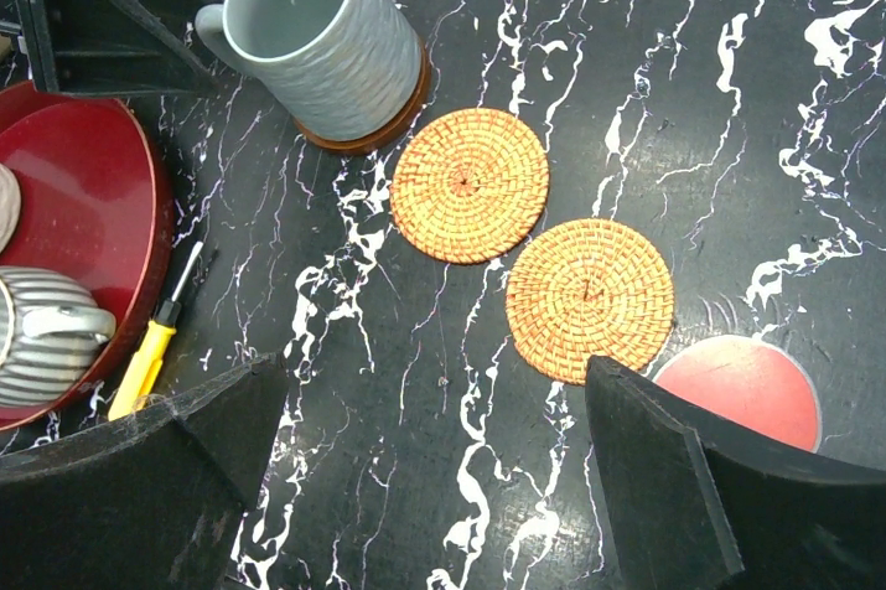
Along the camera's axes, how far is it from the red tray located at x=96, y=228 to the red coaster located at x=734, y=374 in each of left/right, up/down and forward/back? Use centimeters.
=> Right: 45.4 centimeters, then down: 10.1 centimeters, then back: 15.6 centimeters
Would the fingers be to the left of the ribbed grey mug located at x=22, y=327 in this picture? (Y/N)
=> N
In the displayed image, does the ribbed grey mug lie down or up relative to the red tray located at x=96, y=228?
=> Down
